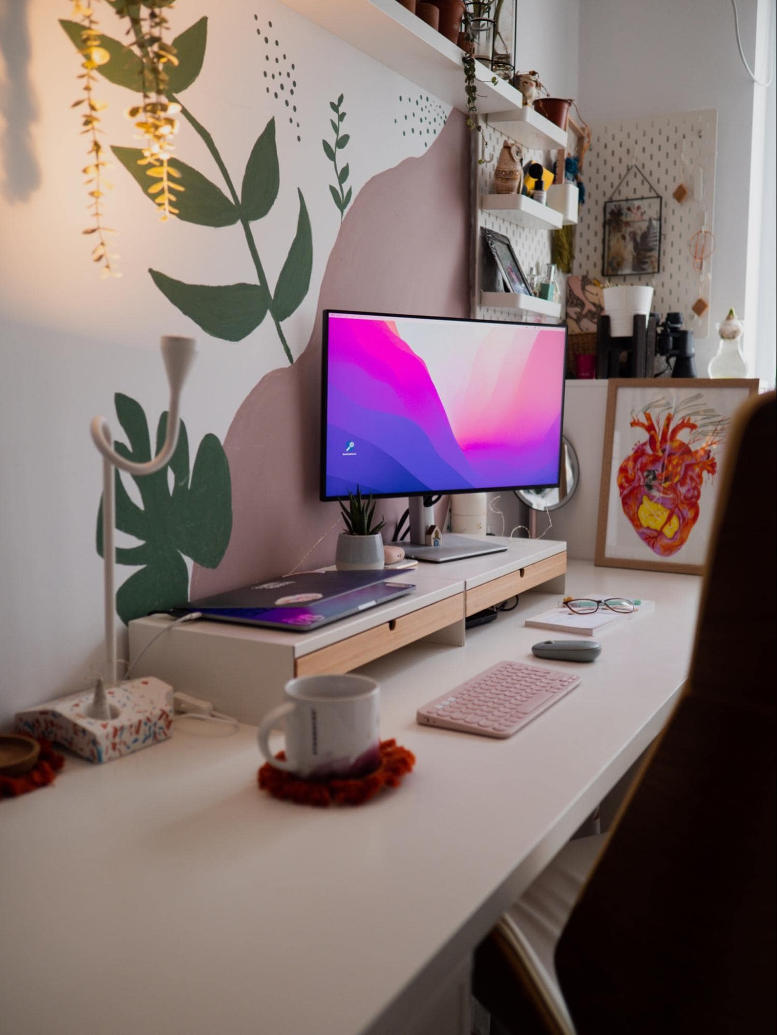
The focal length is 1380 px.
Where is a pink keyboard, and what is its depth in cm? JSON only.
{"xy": [498, 699], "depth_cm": 164.4}
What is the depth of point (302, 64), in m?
1.955
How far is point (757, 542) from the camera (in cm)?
107.3
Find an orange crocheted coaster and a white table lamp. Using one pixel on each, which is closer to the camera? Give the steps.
Orange crocheted coaster: pixel (337, 788), depth: about 138.6 cm
White table lamp: pixel (110, 699), depth: about 153.3 cm
Depths: 138.6 < 153.3
Answer: orange crocheted coaster
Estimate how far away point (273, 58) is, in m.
1.892
